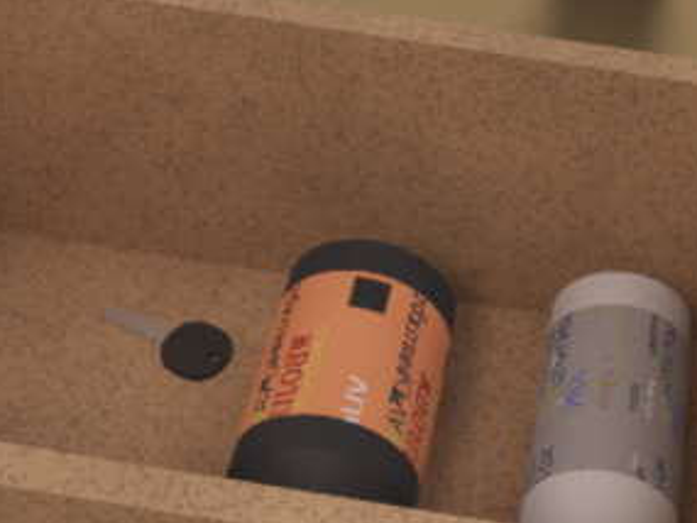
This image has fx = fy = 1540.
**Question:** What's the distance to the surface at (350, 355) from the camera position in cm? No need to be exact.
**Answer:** 47

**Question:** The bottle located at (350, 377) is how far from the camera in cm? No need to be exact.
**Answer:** 47

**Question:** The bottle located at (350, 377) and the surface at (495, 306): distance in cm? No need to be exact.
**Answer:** 11

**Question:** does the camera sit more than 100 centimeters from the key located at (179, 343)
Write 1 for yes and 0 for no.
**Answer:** 0

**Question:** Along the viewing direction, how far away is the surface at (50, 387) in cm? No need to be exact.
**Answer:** 54

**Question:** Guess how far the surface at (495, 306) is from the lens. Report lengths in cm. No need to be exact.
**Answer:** 57

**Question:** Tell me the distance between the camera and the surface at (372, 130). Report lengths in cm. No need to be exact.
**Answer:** 52

